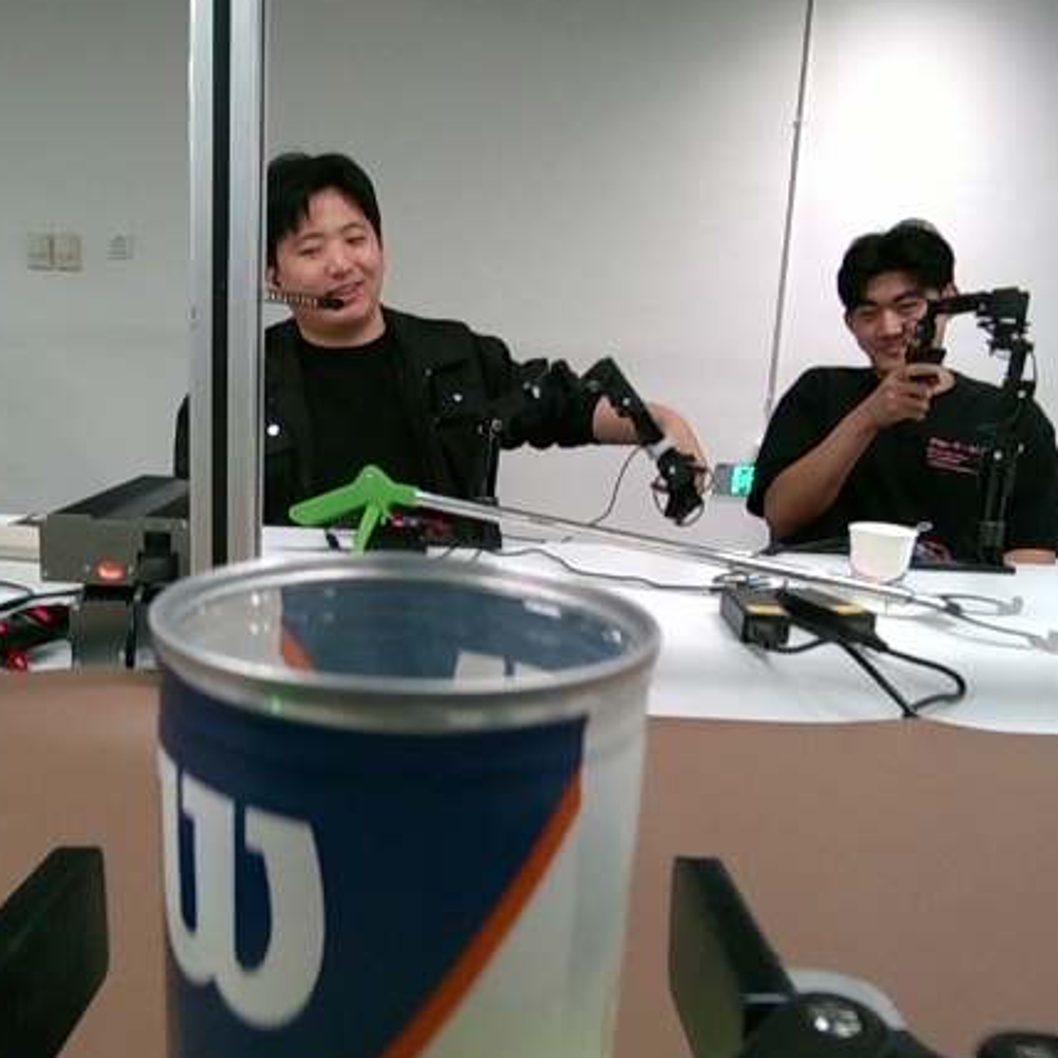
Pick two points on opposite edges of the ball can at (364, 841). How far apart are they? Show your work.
Actual size ≈ 6.7 cm
Opposite edges: (161, 841), (634, 841)
Apparent size = 634 − 161 = 473 px
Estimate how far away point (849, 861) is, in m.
0.491
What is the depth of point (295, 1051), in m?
0.124
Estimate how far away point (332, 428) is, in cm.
152.6
